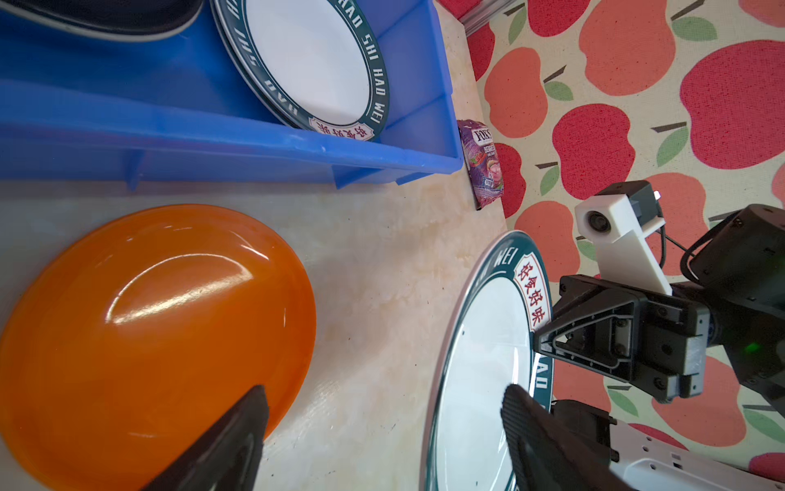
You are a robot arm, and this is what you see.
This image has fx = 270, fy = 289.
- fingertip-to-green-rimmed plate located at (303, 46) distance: 28.7 cm
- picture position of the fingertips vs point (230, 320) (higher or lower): lower
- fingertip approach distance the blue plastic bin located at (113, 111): 3.7 cm
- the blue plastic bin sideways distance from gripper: left: 8.8 cm
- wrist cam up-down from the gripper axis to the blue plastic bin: up: 8.3 cm
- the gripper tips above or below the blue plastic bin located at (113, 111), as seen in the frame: below
